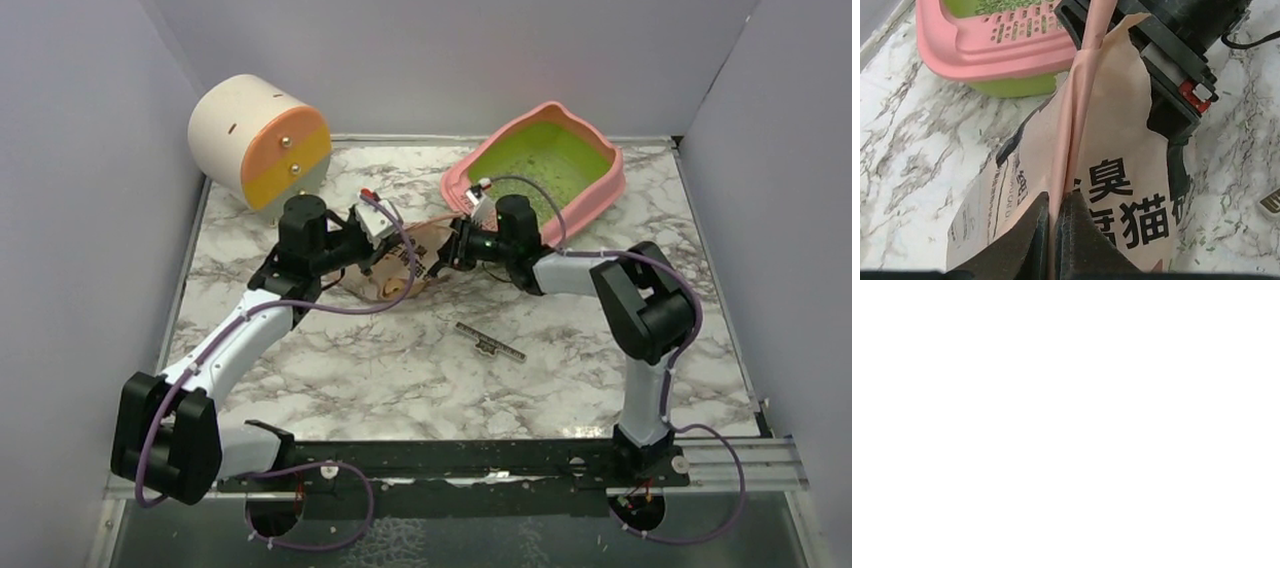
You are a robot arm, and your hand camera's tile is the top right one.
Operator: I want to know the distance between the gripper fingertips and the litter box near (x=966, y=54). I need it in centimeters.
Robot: 23.6cm.
